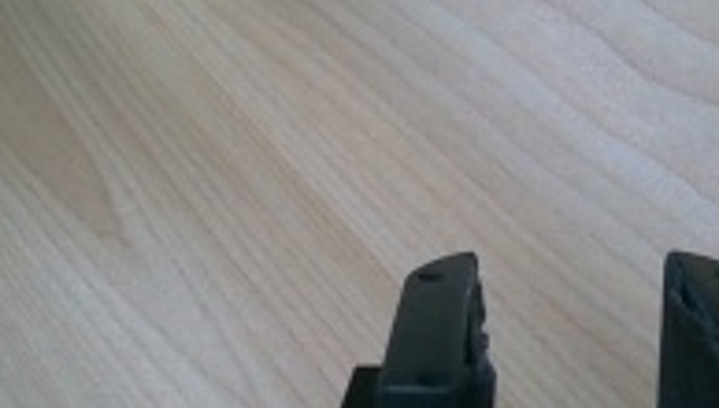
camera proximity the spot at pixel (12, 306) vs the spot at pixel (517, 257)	the spot at pixel (517, 257)
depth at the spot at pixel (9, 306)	19.3 centimeters
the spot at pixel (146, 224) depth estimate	19.1 centimeters
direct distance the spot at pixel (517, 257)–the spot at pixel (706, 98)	5.3 centimeters
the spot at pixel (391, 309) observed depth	16.6 centimeters
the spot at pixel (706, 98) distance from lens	16.3 centimeters
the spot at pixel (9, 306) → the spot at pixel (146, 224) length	3.5 centimeters
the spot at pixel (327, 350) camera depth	16.6 centimeters
